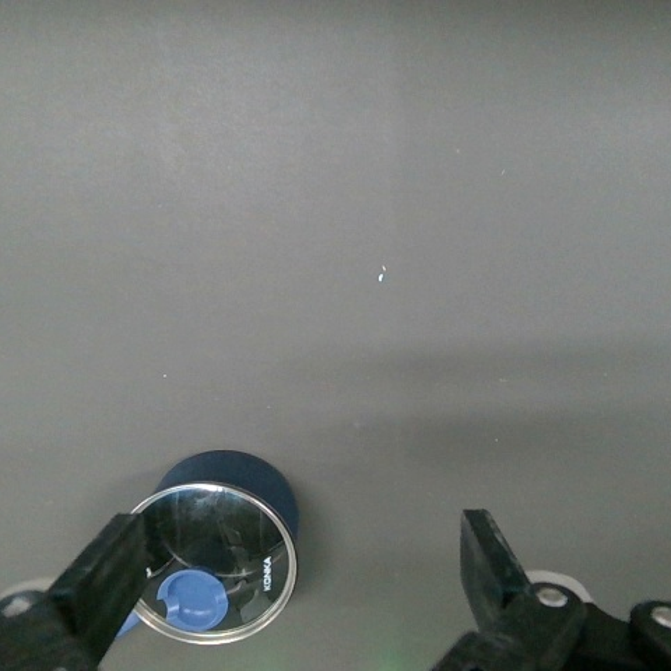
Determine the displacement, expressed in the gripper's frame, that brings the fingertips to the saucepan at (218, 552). Left: 102 mm, then down: 164 mm, then forward: 326 mm.
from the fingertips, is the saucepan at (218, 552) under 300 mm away Nope.
